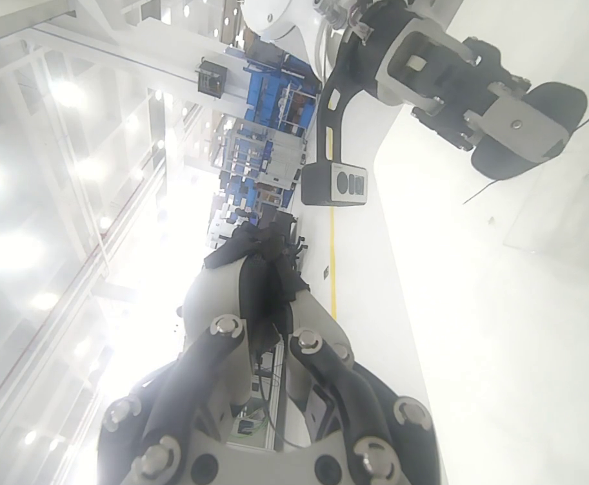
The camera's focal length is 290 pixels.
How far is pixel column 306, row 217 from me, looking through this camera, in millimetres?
Approx. 4505 millimetres.
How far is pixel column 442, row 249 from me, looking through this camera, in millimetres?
Approx. 475 millimetres.
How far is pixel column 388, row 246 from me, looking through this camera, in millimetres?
Approx. 1987 millimetres.
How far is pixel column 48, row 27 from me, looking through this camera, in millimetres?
Approx. 4064 millimetres.
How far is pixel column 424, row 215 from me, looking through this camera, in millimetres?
Approx. 546 millimetres.
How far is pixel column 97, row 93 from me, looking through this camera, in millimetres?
Approx. 4914 millimetres.
